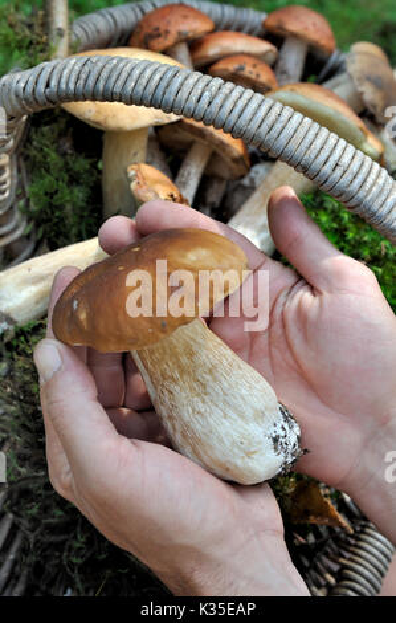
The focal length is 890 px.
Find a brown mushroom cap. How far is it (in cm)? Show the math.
Pixel: (113, 290)
Opposite edges: (54, 333), (235, 244)
Apparent span = sqrt((235 - 54)^2 + (333 - 244)^2) = 202 px
Physical span ≈ 9.5 cm
Depth = focal length * physical span / apparent span = 890 * 9.5 / 202 = 41.9 cm
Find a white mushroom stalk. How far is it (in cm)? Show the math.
Pixel: (217, 407)
Opposite edges: (156, 343), (281, 472)
Apparent span = sqrt((281 - 156)^2 + (472 - 343)^2) = 180 px
Physical span ≈ 9.3 cm
Depth = focal length * physical span / apparent span = 890 * 9.3 / 180 = 46.0 cm
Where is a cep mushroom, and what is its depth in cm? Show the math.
Pixel: (183, 354)
Opposite edges: (114, 256), (273, 476)
Apparent span = sqrt((273 - 114)^2 + (476 - 256)^2) = 271 px
Physical span ≈ 14.0 cm
Depth = focal length * physical span / apparent span = 890 * 14.0 / 271 = 46.0 cm
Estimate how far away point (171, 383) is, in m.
0.464
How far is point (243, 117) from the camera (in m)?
0.482
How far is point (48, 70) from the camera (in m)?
0.497
